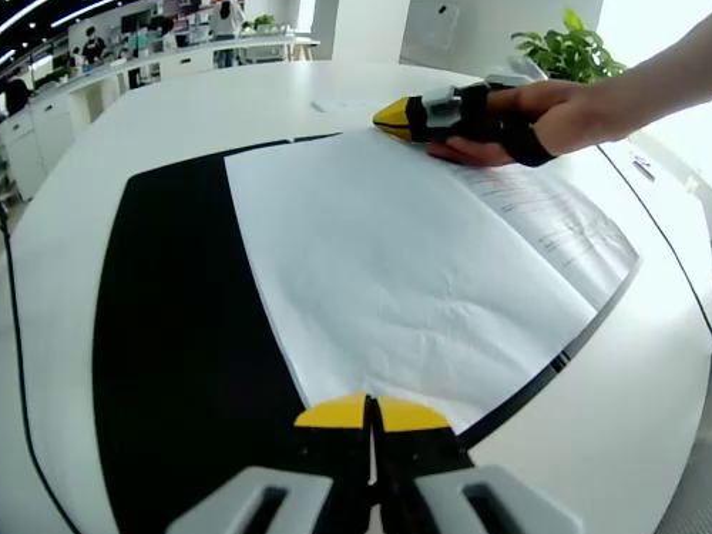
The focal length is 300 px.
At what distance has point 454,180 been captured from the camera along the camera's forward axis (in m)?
0.258

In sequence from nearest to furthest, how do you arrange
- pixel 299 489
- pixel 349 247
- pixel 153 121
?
pixel 299 489, pixel 349 247, pixel 153 121

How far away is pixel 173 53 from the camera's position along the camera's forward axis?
1.539 m

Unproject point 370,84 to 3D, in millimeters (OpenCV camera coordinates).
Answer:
(29, -397, 569)

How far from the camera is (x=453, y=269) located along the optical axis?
0.182m

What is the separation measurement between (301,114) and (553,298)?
37.9 centimetres

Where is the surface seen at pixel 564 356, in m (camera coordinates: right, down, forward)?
(0.125, 0.055, 0.143)

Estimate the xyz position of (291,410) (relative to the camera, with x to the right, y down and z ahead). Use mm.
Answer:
(-29, 62, 118)

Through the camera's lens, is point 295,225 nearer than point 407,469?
No

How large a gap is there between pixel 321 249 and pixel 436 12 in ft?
11.651

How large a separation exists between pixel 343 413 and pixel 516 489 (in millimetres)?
61

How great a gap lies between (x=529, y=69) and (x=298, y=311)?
32.9cm

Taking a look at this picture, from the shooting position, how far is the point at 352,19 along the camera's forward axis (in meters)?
1.998

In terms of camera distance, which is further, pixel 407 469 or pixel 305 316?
pixel 305 316

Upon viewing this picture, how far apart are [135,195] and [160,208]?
0.154 ft

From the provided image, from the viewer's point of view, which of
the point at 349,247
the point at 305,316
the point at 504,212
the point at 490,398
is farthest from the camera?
the point at 504,212

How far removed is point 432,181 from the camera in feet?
0.832

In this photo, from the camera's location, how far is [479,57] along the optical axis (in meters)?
2.219

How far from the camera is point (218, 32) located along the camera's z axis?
2898mm

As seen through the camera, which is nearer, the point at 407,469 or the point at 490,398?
the point at 407,469

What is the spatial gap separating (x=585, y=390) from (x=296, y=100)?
517 millimetres

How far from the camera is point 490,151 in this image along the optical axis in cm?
24.5

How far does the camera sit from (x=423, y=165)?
272 millimetres
